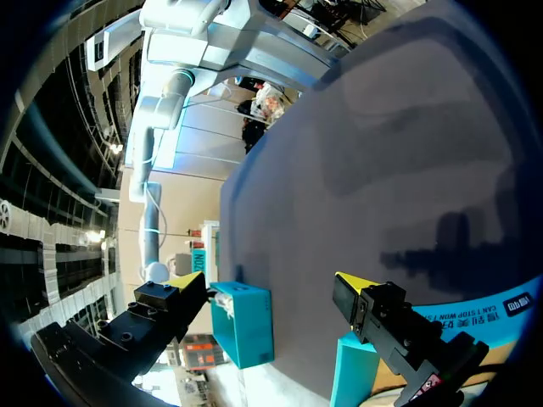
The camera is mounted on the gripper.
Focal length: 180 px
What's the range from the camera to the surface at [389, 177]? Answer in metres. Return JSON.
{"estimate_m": 0.28}
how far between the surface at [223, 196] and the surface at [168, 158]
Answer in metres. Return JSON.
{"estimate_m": 1.23}
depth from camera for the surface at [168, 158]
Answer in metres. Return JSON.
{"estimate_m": 1.86}
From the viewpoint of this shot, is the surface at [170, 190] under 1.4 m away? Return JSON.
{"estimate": false}
